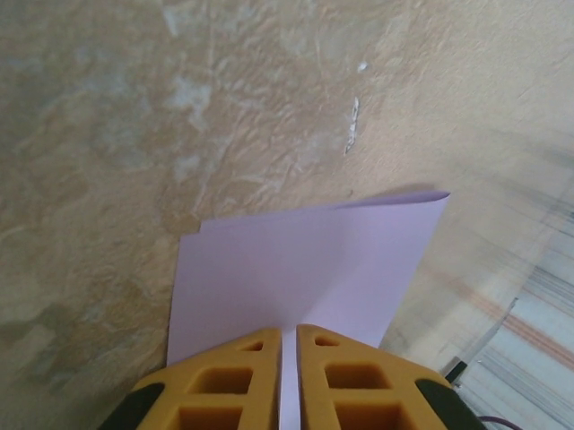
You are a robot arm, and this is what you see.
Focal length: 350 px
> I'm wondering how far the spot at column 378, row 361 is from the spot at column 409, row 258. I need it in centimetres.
6 centimetres.
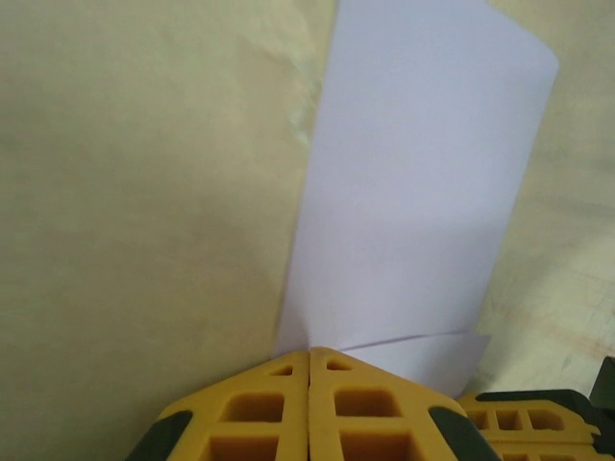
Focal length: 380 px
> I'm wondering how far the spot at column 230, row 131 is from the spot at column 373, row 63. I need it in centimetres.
4 centimetres.
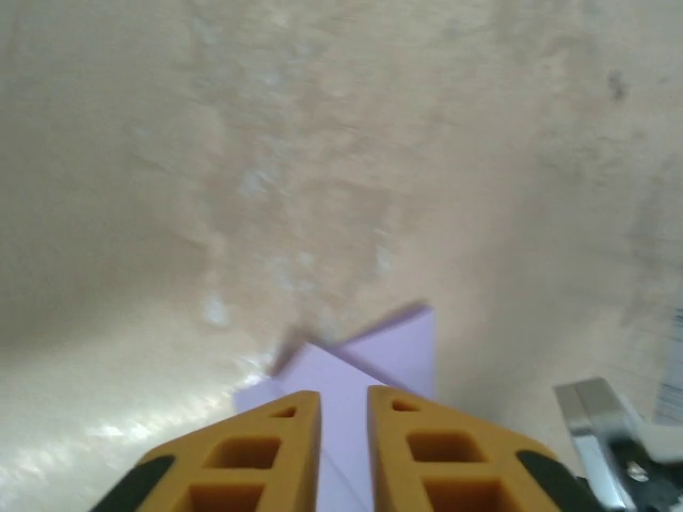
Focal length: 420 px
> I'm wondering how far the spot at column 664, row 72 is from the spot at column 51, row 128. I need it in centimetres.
43 centimetres.
